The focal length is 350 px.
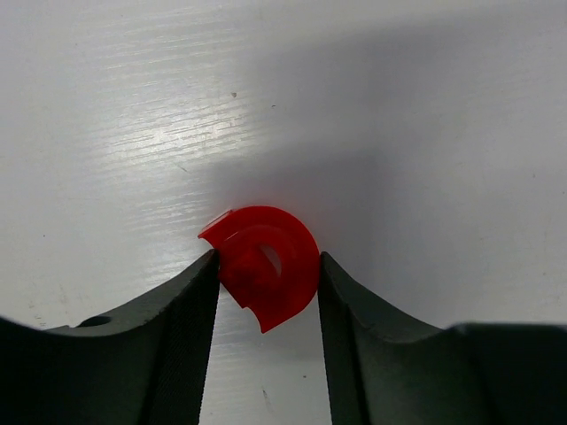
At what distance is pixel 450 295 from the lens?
6.21 inches

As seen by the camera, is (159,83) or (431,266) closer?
(159,83)

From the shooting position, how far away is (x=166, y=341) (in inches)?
3.13

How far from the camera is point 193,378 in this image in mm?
104

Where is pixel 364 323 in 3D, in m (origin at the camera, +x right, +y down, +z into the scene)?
(0.017, 0.023, 0.074)

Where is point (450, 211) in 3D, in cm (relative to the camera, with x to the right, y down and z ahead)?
(7.1, -0.2, 14.7)

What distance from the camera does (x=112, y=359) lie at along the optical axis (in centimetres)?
5.5

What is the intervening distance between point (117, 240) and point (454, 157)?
0.477 ft

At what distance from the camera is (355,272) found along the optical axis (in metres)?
0.154

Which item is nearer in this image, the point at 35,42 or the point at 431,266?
the point at 35,42

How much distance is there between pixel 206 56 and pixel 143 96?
29 mm

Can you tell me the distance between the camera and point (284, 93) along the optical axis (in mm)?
133

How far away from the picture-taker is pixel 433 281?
0.510ft

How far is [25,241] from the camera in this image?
0.148 m

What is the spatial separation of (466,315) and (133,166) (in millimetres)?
162

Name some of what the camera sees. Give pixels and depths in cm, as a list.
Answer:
- red curved brick [275, 274]: 14.0 cm

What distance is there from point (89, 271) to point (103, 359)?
0.116 m
